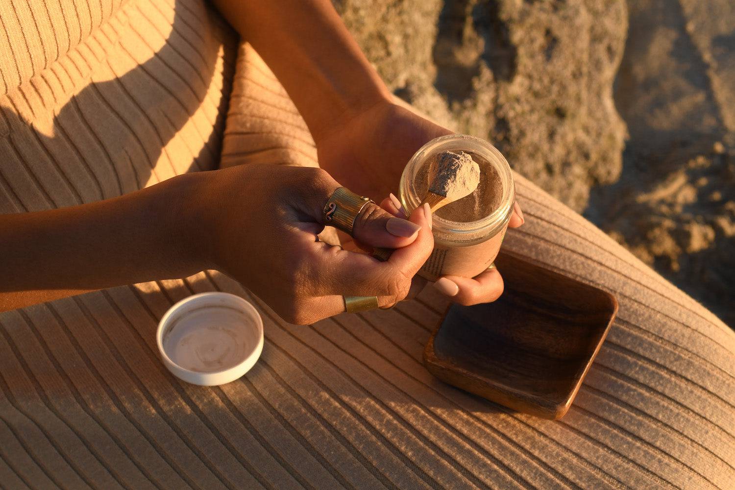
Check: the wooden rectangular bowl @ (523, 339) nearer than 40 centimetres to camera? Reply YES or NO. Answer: NO
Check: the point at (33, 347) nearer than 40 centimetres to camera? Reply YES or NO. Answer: NO
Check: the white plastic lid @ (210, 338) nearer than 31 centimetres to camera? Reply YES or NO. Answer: NO
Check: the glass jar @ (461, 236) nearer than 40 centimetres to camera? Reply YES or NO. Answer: NO
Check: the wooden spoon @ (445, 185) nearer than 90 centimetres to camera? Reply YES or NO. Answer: YES
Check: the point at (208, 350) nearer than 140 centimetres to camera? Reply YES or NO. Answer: YES
